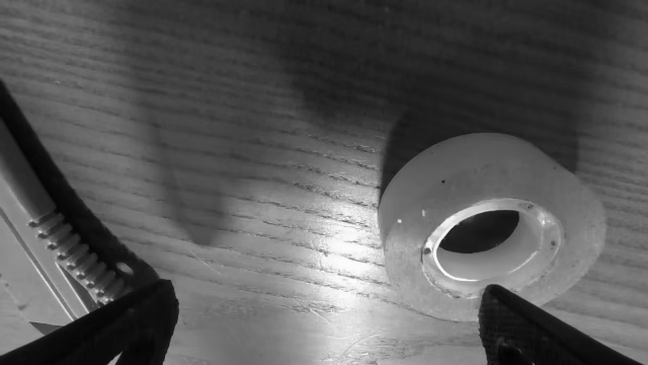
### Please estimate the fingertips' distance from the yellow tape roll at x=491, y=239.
Around 5.7 cm to the yellow tape roll at x=491, y=239.

